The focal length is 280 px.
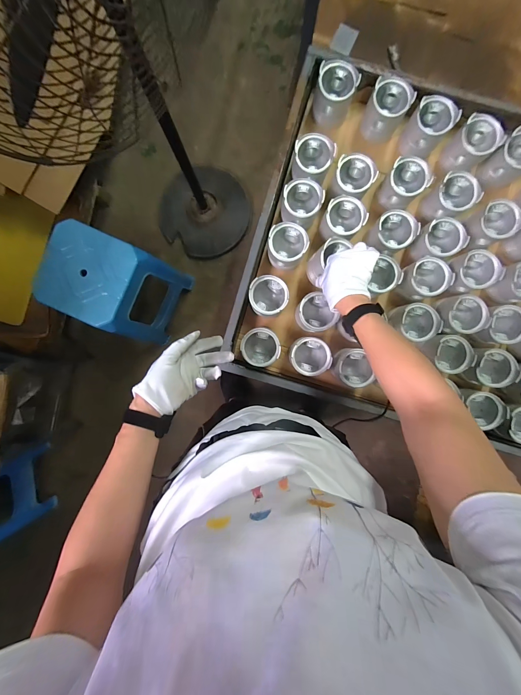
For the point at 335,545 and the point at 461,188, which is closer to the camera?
the point at 335,545

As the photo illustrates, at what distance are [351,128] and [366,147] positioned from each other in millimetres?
58

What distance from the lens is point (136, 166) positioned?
128.8 centimetres

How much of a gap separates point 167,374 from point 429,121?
2.572 feet

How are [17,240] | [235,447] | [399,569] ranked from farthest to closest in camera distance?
[17,240]
[235,447]
[399,569]

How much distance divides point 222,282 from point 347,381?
35.69 inches

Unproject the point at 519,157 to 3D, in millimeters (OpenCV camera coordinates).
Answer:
(570, -417, 610)

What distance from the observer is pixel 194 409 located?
1.31 m

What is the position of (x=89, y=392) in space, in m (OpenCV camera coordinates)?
(-0.793, 0.208, 1.287)

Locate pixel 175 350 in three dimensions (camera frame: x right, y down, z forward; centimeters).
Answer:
(-13.9, 0.5, 45.5)

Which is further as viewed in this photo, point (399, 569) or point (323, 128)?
point (323, 128)

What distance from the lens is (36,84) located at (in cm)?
36.6

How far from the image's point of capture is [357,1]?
1070 mm

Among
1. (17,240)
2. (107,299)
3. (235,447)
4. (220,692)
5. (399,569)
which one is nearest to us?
(220,692)

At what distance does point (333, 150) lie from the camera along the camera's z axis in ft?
1.91

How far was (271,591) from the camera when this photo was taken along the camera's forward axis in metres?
0.18

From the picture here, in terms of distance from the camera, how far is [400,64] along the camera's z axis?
106.0cm

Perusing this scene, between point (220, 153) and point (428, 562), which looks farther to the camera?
point (220, 153)

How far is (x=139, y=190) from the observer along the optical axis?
4.380 feet

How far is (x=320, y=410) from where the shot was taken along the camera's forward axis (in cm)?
118.3

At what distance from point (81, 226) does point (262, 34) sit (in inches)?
50.32

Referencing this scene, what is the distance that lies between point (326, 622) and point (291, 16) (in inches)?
78.14

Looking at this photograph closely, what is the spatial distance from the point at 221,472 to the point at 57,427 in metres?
1.26
